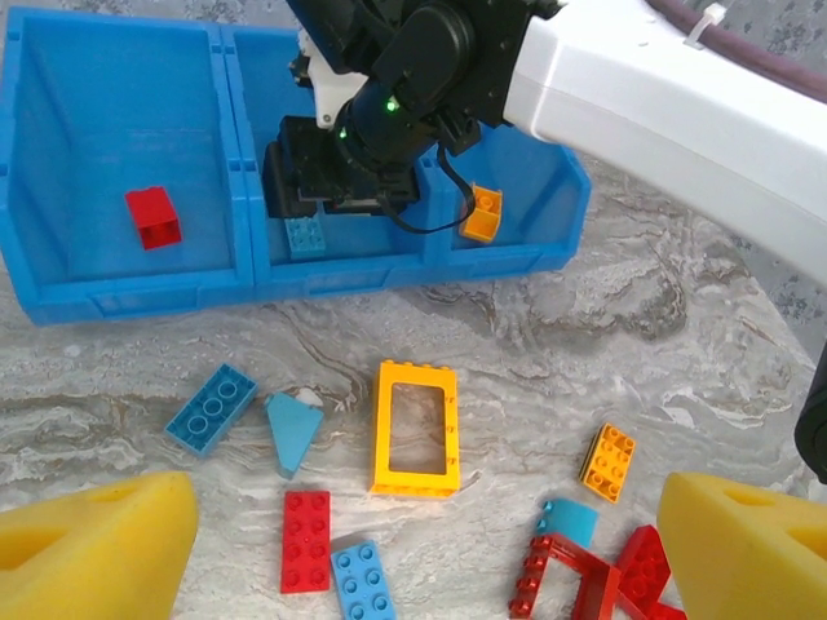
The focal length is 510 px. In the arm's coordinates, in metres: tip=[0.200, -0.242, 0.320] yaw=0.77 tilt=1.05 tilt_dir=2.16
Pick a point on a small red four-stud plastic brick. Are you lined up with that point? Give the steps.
Small red four-stud plastic brick: at (153, 213)
Where the gripper would land if lowered vertically: (295, 601)
Gap right in the image: about -0.156 m
Gap up in the image: about 0.275 m
Image right, in the arm's axes = (cos(yaw), sin(yaw)) = (cos(0.77), sin(0.77)) = (0.718, 0.696)
Image up, in the arm's axes = (-sin(yaw), cos(yaw)) = (-0.696, 0.718)
Move = gap right * image right + gap up * image up = -0.156 * (0.718, 0.696) + 0.275 * (-0.696, 0.718) = (-0.303, 0.089) m
Target = tip + move = (0.200, -0.242) + (-0.303, 0.089) = (-0.103, -0.153) m
Distance to move = sqrt((-0.303)^2 + 0.089^2) = 0.316 m
Lined up (within 0.02 m)? 0.316 >= 0.02, so no
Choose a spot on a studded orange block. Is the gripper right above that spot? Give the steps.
Studded orange block: at (607, 461)
Where the gripper would land if lowered vertically: (295, 601)
Gap right in the image: about 0.245 m
Gap up in the image: about 0.106 m
Image right, in the arm's axes = (cos(yaw), sin(yaw)) = (cos(0.77), sin(0.77)) = (0.718, 0.696)
Image up, in the arm's axes = (-sin(yaw), cos(yaw)) = (-0.696, 0.718)
Move = gap right * image right + gap up * image up = 0.245 * (0.718, 0.696) + 0.106 * (-0.696, 0.718) = (0.102, 0.247) m
Target = tip + move = (0.200, -0.242) + (0.102, 0.247) = (0.302, 0.005) m
Distance to move = sqrt(0.102^2 + 0.247^2) = 0.267 m
Lined up (within 0.02 m)? 0.267 >= 0.02, so no
